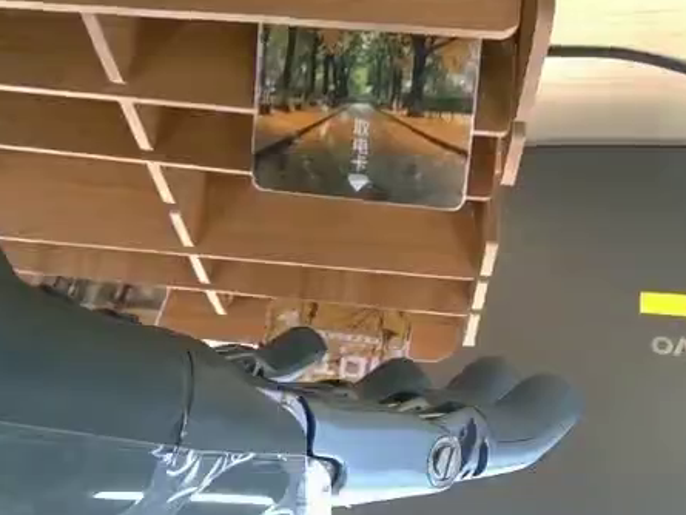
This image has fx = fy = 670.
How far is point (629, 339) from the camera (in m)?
0.31
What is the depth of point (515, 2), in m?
0.14
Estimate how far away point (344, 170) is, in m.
0.16
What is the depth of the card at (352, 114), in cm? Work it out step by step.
Actual size ≈ 5.2 cm
Opposite edges: (258, 106), (472, 125)
Apparent size = √((472 − 258)² + (125 − 106)²) = 215 px
Distance = focal length × actual size / apparent size = 670 × 5.2 / 215 = 16.2 cm
